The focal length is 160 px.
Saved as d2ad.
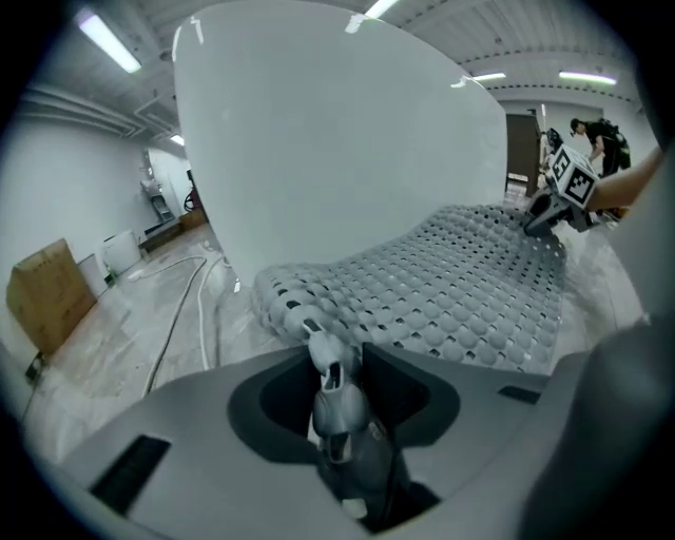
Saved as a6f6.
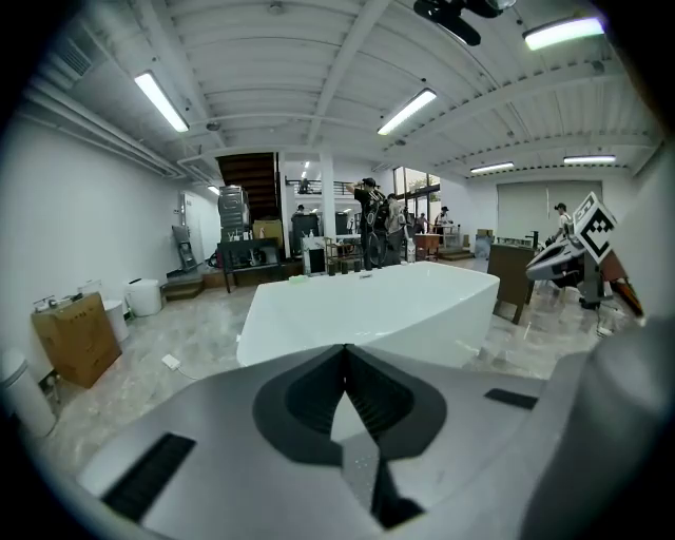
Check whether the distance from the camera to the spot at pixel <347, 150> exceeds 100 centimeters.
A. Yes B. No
A
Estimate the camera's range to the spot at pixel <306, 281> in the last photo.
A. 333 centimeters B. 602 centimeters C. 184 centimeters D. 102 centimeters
D
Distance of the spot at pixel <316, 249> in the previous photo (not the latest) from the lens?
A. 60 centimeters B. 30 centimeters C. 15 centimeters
B
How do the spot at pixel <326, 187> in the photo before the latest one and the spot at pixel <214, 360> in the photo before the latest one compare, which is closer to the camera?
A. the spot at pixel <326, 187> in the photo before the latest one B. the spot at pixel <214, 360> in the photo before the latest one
B
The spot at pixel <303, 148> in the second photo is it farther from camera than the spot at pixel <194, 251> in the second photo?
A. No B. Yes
A
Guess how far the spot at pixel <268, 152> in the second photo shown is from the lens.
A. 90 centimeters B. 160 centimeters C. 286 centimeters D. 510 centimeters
C
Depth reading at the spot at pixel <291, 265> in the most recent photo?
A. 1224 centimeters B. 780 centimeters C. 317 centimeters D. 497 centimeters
C
